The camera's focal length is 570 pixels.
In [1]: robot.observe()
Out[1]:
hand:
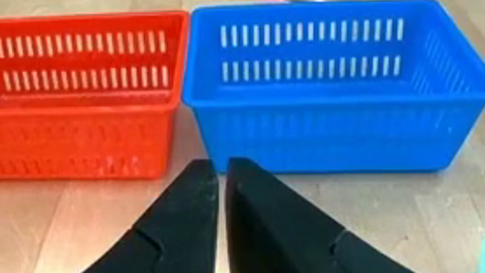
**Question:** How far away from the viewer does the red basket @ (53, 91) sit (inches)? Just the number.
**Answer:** 15.3

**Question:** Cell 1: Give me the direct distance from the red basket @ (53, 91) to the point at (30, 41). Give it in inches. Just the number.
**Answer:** 1.6

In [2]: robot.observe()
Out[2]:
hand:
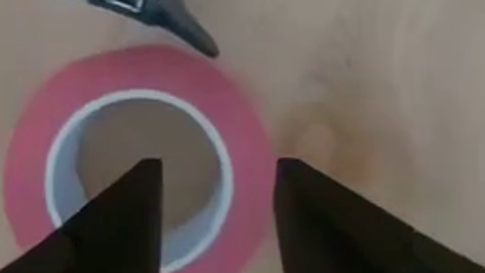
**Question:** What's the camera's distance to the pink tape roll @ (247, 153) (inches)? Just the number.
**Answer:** 5.0

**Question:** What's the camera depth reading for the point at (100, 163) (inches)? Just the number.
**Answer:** 5.9

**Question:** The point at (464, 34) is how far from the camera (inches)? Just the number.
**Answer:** 6.0

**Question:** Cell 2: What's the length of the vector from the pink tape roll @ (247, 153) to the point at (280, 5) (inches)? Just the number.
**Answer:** 1.7

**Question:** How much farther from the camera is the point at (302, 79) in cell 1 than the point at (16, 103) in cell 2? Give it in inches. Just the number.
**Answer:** 9.8

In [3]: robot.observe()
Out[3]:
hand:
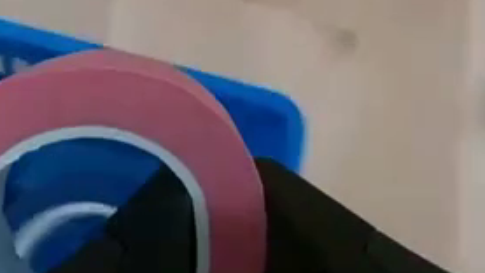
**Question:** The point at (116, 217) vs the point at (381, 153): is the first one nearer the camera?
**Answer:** yes

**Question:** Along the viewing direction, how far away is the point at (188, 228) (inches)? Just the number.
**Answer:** 3.2

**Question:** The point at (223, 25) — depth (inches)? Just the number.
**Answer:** 8.4

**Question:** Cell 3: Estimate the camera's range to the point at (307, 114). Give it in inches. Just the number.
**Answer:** 8.5

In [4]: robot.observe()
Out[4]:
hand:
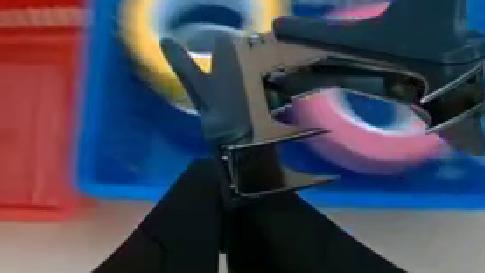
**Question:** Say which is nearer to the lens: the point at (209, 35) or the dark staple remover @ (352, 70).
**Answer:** dark staple remover @ (352, 70)

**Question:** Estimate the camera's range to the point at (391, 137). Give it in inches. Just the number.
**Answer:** 8.2

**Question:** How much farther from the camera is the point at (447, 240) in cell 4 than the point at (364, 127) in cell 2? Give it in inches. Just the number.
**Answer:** 3.7

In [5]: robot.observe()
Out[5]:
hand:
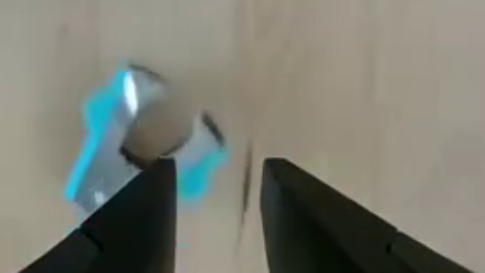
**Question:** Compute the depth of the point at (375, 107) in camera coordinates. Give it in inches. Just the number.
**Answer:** 7.9

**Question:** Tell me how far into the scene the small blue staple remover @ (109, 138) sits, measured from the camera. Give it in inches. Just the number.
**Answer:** 7.7

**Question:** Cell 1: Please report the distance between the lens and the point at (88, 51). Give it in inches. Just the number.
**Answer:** 14.7

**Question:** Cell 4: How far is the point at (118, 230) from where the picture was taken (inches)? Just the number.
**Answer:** 9.7

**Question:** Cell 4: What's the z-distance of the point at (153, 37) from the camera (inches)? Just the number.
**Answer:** 8.6

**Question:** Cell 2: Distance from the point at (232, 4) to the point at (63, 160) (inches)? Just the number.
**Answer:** 2.3

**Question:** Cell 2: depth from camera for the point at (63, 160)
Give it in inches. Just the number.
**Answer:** 5.1

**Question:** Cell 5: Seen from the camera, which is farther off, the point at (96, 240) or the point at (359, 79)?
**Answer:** point at (359, 79)

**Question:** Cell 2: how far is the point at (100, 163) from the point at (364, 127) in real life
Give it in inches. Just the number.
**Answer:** 2.8

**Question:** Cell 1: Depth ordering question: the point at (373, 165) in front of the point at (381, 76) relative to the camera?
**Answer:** yes

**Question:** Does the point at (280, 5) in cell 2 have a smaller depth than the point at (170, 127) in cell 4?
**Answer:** yes

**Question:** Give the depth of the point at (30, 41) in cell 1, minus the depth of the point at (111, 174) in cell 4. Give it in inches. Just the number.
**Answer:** 6.2

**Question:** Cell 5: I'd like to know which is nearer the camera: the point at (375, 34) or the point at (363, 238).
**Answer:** point at (363, 238)

